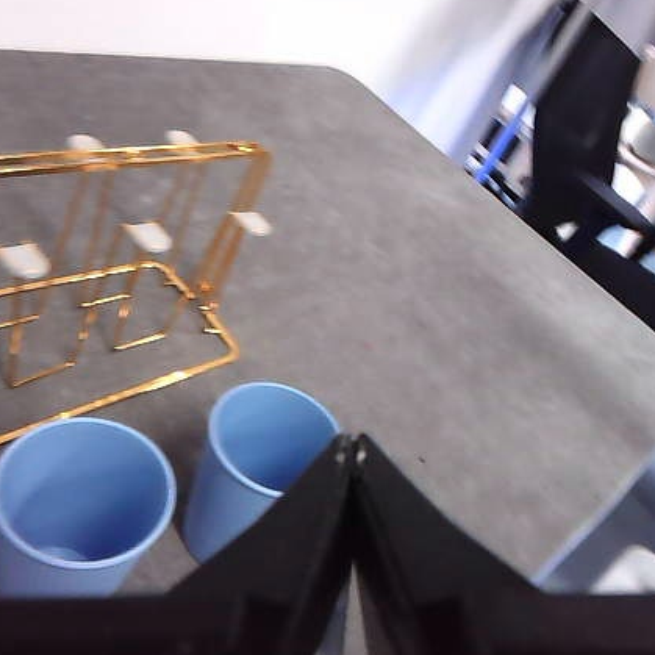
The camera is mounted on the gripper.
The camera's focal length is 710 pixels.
Prompt: Check the wrist cam and decide if the hand goes up or down to aim at the blue cup at (80, 490). Tell me briefly.
Response: Down, toward the blue cup at (80, 490).

Prompt: Where is the blue cup at (80, 490) left-right relative to the gripper fingers, and how far? Tell me briefly.
Response: Roughly 14.9 cm to the left.

Prompt: How far must the jaws travel forward to reach the level of the blue cup at (80, 490)? Tell me briefly.
Response: Looks like 21.9 cm.

